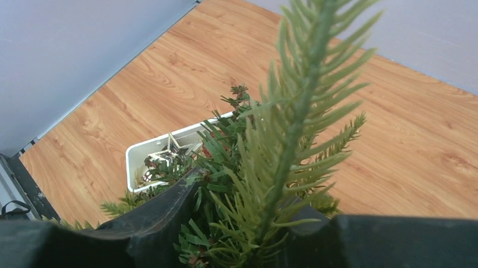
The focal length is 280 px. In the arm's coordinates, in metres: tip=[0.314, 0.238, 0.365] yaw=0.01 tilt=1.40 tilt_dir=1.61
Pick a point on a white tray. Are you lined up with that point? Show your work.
White tray: at (185, 134)
Where the gripper would land, going straight down: (229, 174)
Gap right in the picture ≈ -0.152 m
Gap up in the picture ≈ 0.219 m
Picture right, in the arm's axes = (cos(yaw), sin(yaw)) = (cos(0.01), sin(0.01)) = (1.000, 0.010)
Picture up, in the arm's axes = (-sin(yaw), cos(yaw)) = (-0.010, 1.000)
Move = gap right × picture right + gap up × picture up = -0.152 × (1.000, 0.010) + 0.219 × (-0.010, 1.000) = (-0.154, 0.217) m
New position = tip + move = (0.314, 0.238) + (-0.154, 0.217) = (0.160, 0.455) m
Distance to move = √((-0.154)² + 0.217²) = 0.266 m
Lined up (within 0.02 m)? 0.266 ≥ 0.02, so no
